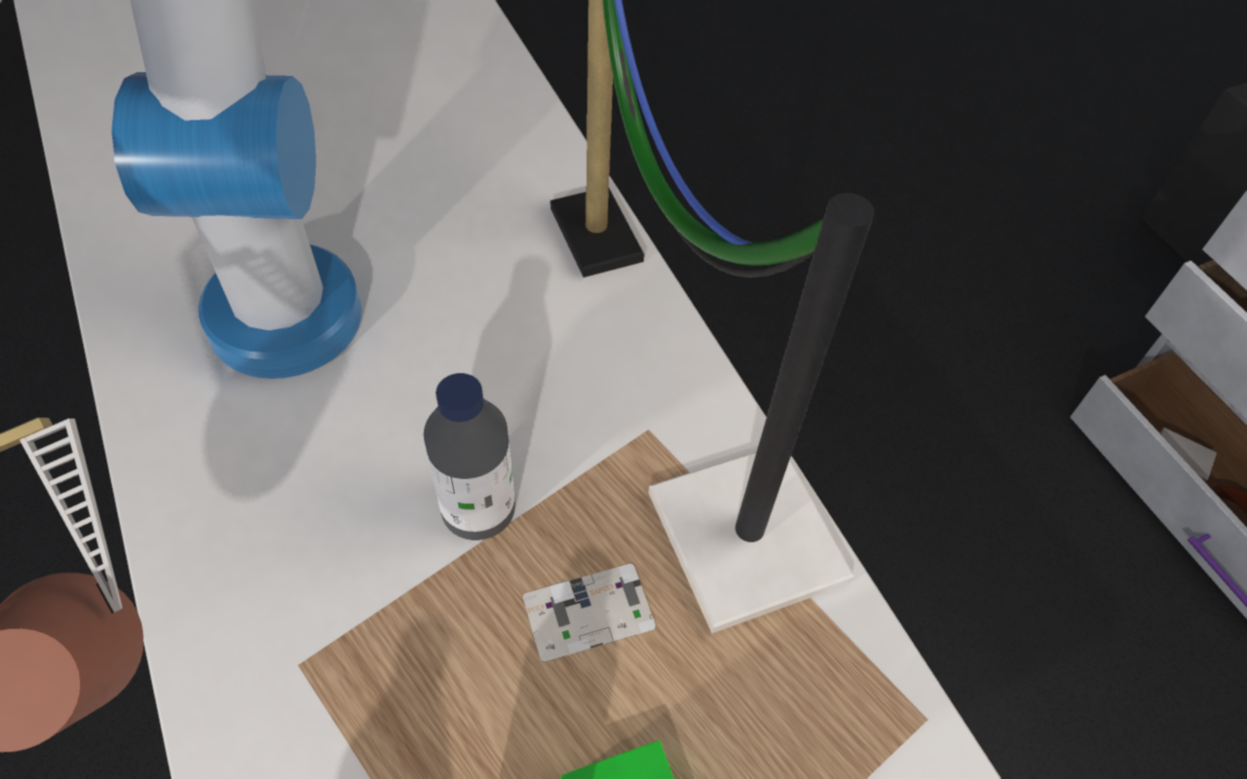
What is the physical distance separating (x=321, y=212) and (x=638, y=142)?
1.188ft

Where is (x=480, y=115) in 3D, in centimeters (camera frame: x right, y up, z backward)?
(-14.8, 28.5, -103.0)

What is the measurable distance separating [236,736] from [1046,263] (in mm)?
1786

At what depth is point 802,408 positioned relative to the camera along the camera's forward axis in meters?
0.597

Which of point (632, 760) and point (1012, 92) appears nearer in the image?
point (632, 760)

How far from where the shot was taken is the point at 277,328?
0.814 meters

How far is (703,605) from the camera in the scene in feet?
2.341

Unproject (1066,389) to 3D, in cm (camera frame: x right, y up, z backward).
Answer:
(80.5, 0.1, -179.9)

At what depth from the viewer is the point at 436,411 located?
0.659 m

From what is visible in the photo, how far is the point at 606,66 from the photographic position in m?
0.770

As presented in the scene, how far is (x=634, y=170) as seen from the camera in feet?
6.835

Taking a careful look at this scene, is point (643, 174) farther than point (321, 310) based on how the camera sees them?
No

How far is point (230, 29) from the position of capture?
63.9 cm

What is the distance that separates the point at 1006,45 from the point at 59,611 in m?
2.450

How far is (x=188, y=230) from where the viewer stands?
36.24 inches

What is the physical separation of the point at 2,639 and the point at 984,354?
170.3 cm

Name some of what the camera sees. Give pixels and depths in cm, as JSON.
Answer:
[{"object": "card", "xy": [587, 612], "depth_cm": 72.0}]

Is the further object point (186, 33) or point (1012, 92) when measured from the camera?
point (1012, 92)
